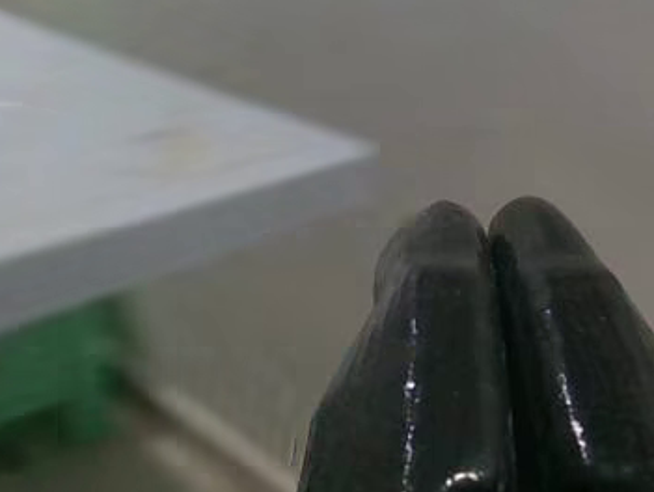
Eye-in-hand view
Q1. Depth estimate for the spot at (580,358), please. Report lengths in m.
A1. 0.063 m

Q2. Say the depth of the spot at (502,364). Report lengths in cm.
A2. 6.6 cm

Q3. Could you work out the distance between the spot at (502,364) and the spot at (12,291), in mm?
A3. 419 mm

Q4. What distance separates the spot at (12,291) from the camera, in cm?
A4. 43.9 cm

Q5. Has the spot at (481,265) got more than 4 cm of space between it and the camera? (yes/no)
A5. yes

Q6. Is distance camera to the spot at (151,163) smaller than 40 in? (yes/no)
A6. yes

